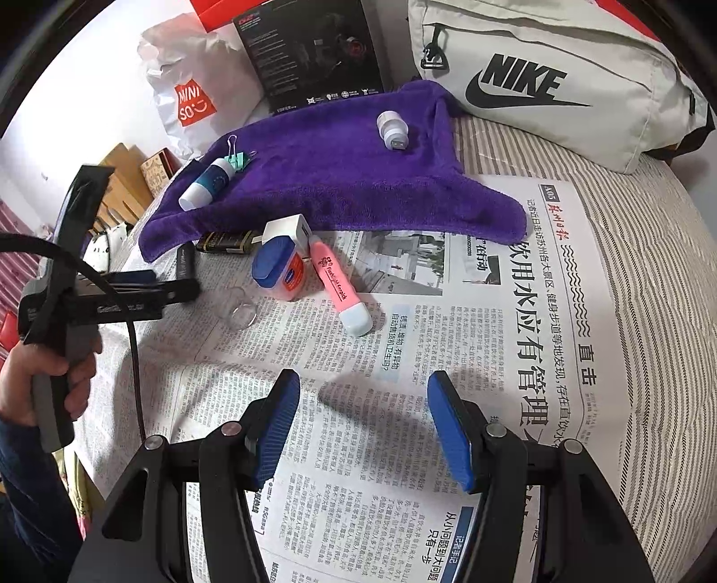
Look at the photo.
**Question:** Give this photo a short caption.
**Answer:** Gripper over small items on newspaper

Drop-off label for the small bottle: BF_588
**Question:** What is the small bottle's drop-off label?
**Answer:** The small bottle's drop-off label is BF_588.

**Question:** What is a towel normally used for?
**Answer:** It is used for drying things.

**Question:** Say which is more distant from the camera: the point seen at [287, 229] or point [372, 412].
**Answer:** The point seen at [287, 229]

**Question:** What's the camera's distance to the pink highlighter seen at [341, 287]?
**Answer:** 16.4 cm

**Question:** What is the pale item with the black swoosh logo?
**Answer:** A Nike bag

